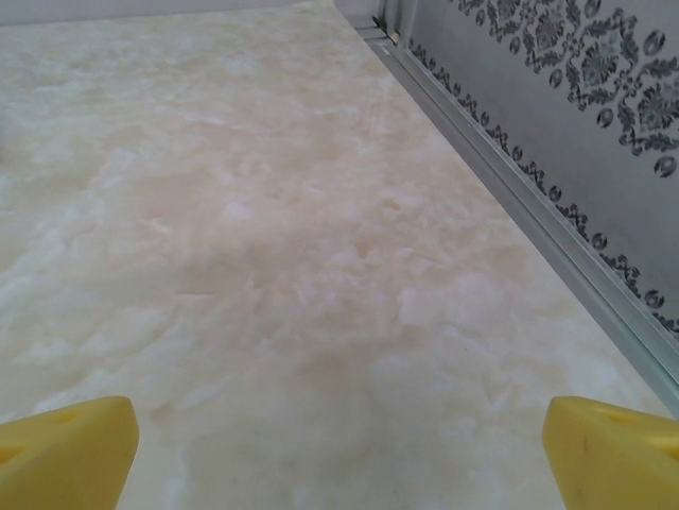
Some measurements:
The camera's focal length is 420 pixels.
Q1. How much distance separates the camera from the rail near (509, 202) in centimeters? Tell me briefly.
A1. About 33 cm.

Q2. How far is point (614, 377) to the rail near (509, 202) in centimeters? Tell me briefly.
A2. Roughly 15 cm in a straight line.

Q3. Distance from camera to point (614, 377): does it exceed 16 cm? Reply YES or NO.
A3. YES

Q4. Depth reading at point (477, 217) in centimeters? Answer in a sentence.
A4. I'd say 31 cm.

Q5. Between point (556, 180) and point (337, 317), which is nearer the lens? Answer in a sentence.
A5. Point (337, 317) is nearer the lens.

Q6. Give the depth of point (230, 283) relative to the camera. (in centimeters) Tell me briefly.
A6. Roughly 25 cm from the viewpoint.

Q7. In the actual world, point (230, 283) is how far from point (555, 284) in centimeters? Tell me briefly.
A7. approx 21 cm

